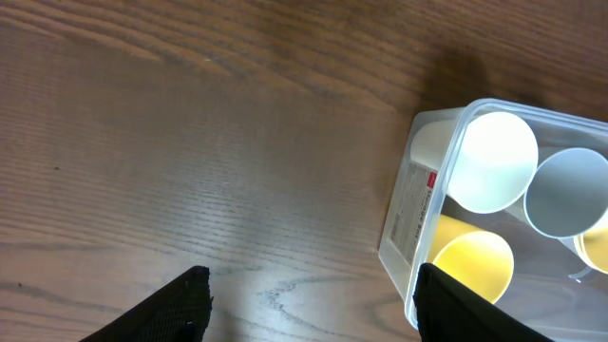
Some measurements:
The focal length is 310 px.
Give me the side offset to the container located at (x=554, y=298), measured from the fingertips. 311 millimeters to the right
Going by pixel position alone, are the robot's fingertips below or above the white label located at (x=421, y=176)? below
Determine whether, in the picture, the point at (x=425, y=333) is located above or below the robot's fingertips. below
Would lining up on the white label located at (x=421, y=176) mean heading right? yes
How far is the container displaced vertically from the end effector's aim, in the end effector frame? 238 millimeters down
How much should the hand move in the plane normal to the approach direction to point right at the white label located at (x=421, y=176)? 97 millimeters to the right and 45 millimeters down
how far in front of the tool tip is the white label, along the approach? 160 millimeters
